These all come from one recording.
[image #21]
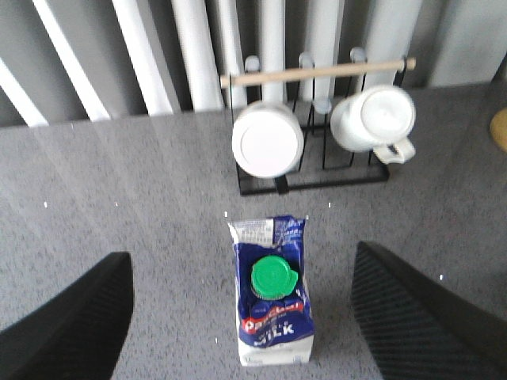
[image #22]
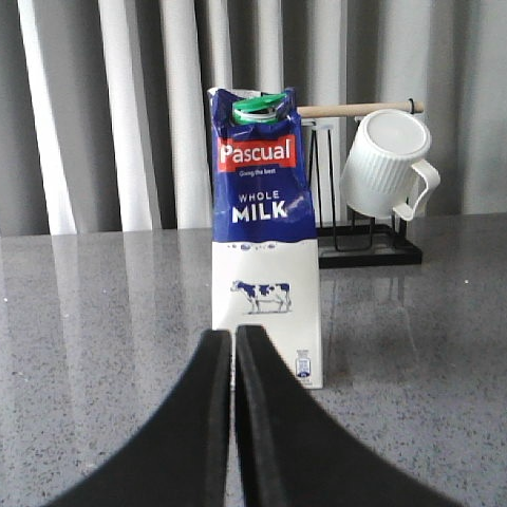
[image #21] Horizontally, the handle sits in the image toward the right.
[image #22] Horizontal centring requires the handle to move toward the left.
